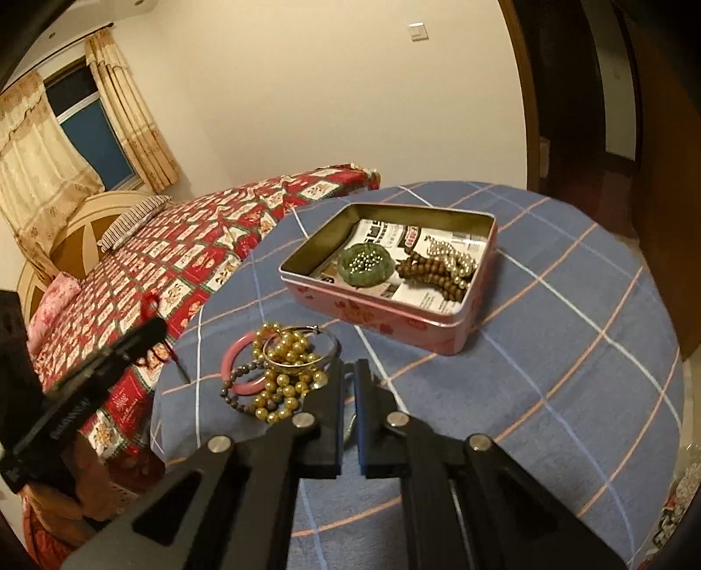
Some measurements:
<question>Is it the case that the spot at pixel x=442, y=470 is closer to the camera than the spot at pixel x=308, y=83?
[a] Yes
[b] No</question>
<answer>[a]</answer>
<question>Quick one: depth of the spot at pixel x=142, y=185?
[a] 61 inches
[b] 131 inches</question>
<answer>[a]</answer>
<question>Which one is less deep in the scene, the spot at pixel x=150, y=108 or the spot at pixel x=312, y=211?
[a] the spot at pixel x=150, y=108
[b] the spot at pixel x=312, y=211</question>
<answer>[b]</answer>
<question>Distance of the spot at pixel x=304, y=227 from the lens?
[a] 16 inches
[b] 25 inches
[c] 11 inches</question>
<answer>[a]</answer>
